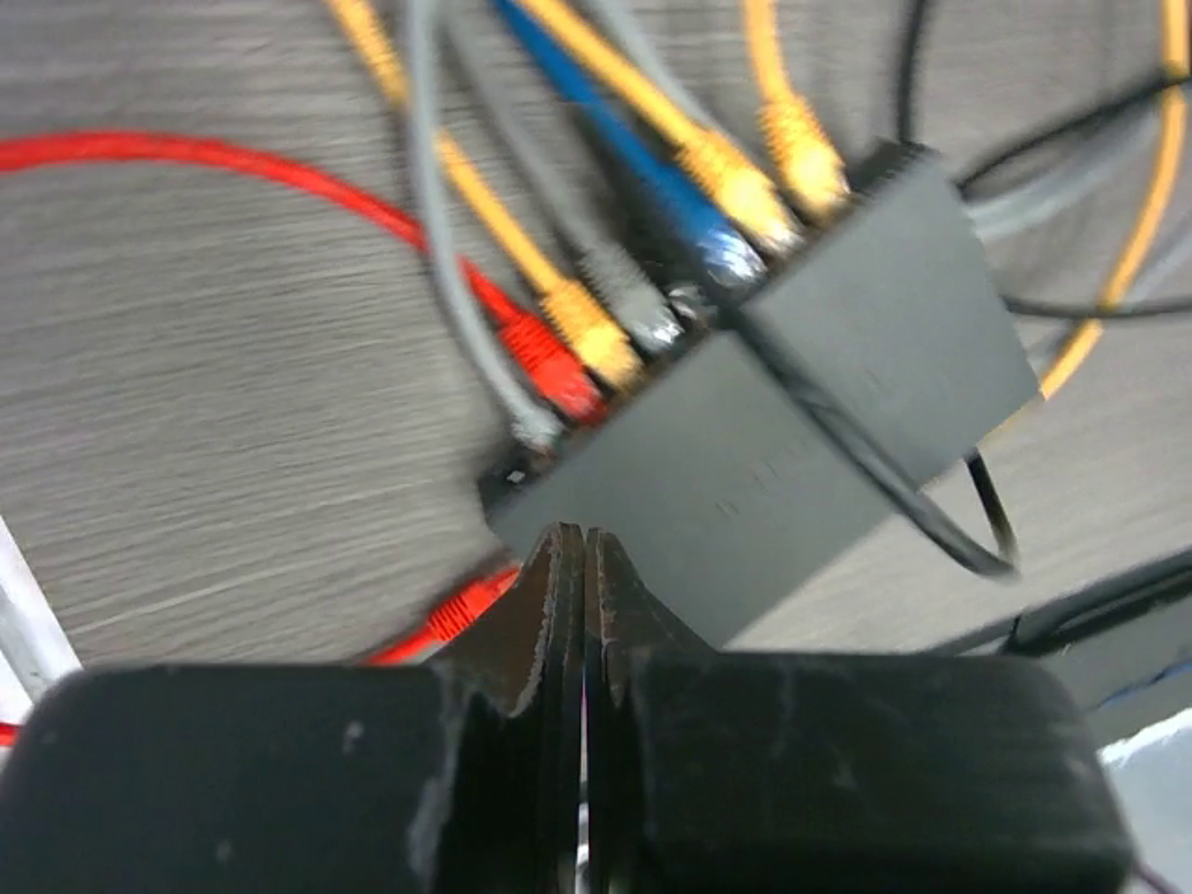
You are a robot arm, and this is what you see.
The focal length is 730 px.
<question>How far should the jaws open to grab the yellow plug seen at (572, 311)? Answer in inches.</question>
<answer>Somewhere near 0.5 in.</answer>
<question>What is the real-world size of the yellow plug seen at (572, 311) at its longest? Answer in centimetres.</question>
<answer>It's about 3.4 cm long.</answer>
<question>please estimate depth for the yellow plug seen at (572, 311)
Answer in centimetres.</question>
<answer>Somewhere near 19.5 cm.</answer>
